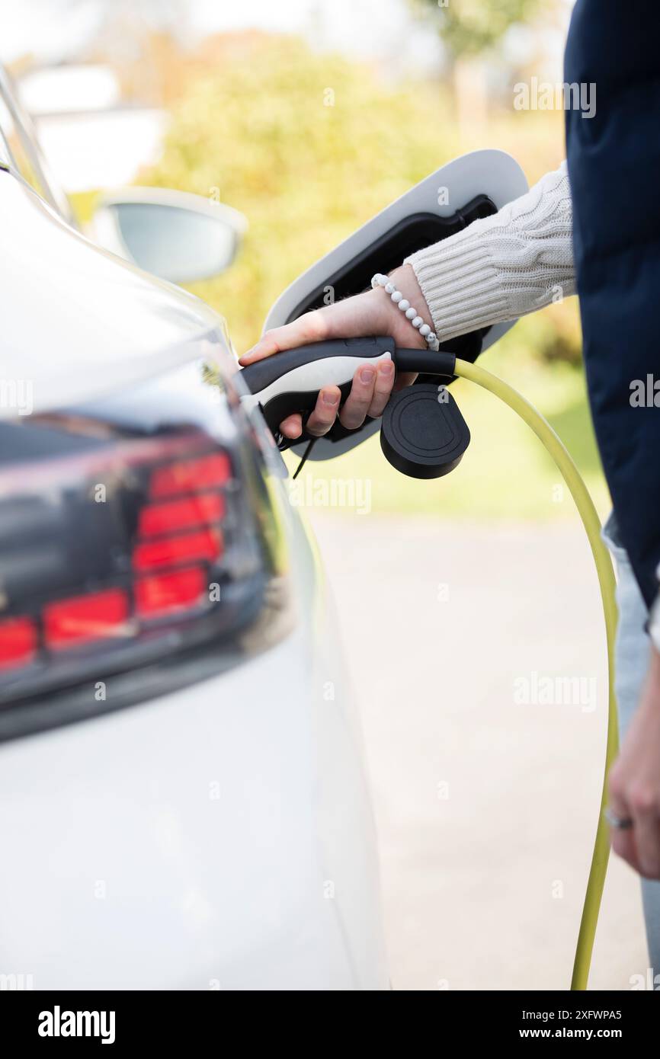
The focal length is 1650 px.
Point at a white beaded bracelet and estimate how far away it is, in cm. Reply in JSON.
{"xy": [406, 309], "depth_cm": 125.9}
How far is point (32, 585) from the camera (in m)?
0.893
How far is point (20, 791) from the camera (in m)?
0.895
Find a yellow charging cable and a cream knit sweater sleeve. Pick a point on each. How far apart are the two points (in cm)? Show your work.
Yellow charging cable: at (608, 614), depth ≈ 116.7 cm
Cream knit sweater sleeve: at (501, 262), depth ≈ 124.3 cm
Offset in the image plane ≈ 27.1 cm
Depth offset = 124.3 − 116.7 = 7.6 cm
Distance = √(offset in the image plane² + depth offset²) = √(27.1² + 7.6²) = 28.1 cm
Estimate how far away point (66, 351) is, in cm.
92.3
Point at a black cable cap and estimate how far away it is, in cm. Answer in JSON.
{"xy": [424, 431], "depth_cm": 116.9}
